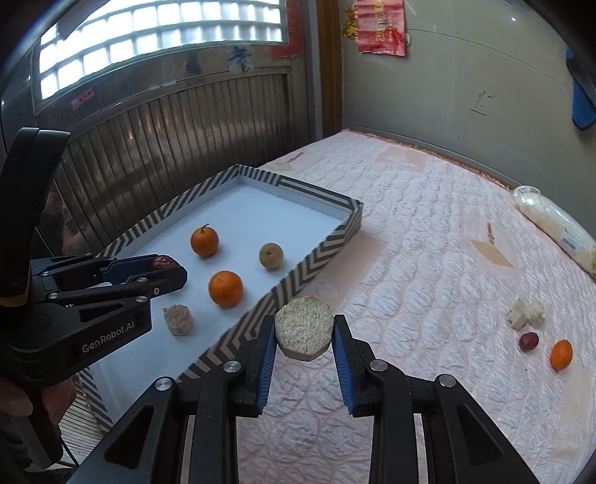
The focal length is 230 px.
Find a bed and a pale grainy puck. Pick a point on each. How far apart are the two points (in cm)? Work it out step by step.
Bed: pixel (428, 261), depth ≈ 22.7 cm
Pale grainy puck: pixel (303, 326), depth ≈ 10.9 cm
Offset across the image ≈ 14.5 cm
Depth offset = 22.7 − 10.9 = 11.8 cm
Total distance = √(offset across the image² + depth offset²) = √(14.5² + 11.8²) = 18.7 cm
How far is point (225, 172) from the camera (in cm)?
32.8
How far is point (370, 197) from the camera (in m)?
0.319
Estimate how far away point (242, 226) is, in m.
0.280
